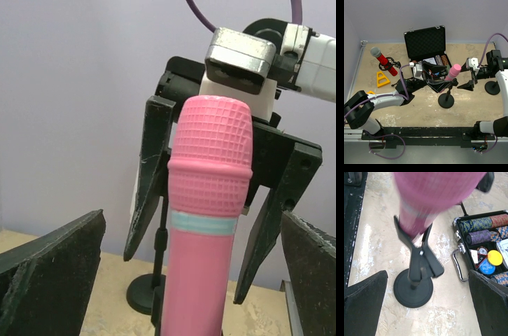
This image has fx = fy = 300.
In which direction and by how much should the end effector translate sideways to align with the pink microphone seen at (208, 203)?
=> Right 0.008 metres.
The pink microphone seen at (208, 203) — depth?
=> 0.146 metres.
